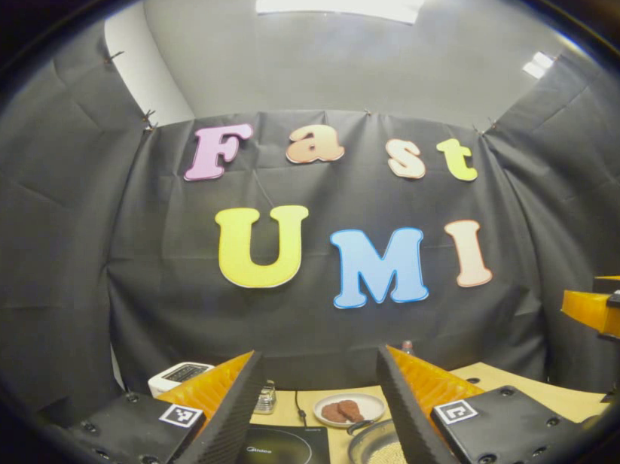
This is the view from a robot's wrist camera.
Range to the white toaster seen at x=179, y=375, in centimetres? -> Roughly 47.1 cm
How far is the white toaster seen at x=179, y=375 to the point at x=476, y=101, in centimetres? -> Roughly 329.0 cm
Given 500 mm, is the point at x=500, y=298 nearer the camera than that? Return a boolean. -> False
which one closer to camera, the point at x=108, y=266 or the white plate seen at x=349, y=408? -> The white plate seen at x=349, y=408
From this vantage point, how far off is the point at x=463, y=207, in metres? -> Roughly 0.962 m
